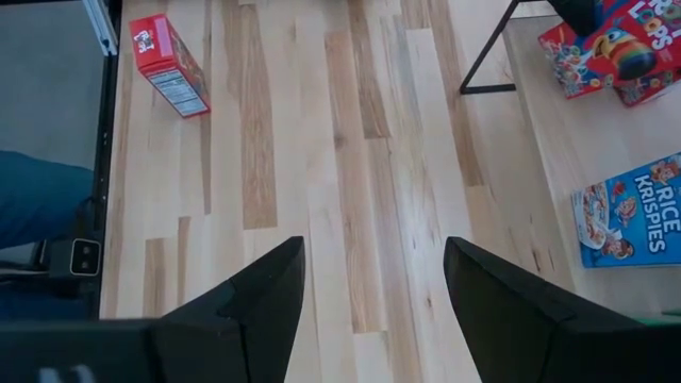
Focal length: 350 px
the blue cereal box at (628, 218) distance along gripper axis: 146 millimetres
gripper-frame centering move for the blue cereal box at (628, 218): 210 millimetres to the right, 56 millimetres down
